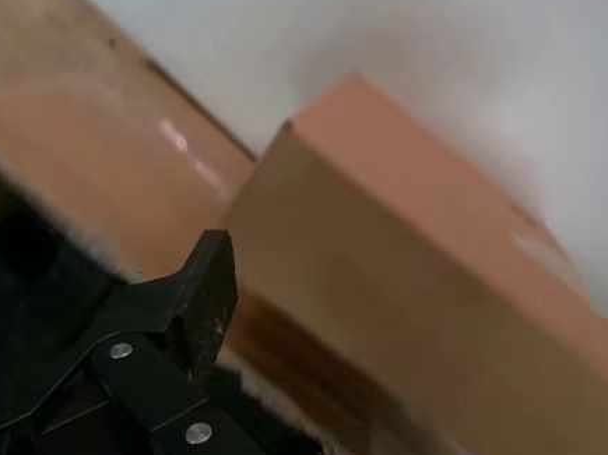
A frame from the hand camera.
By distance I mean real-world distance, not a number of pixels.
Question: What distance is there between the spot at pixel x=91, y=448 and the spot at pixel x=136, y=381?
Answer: Around 0.015m.

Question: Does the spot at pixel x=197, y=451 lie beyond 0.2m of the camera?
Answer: Nope.

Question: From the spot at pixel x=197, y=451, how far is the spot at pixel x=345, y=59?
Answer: My estimate is 0.254m.

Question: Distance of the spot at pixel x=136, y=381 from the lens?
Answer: Approximately 0.103m.

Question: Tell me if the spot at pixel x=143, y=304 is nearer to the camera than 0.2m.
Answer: Yep.

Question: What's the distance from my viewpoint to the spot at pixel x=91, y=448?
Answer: That's 0.106m.

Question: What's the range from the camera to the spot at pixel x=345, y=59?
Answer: The depth is 0.310m.

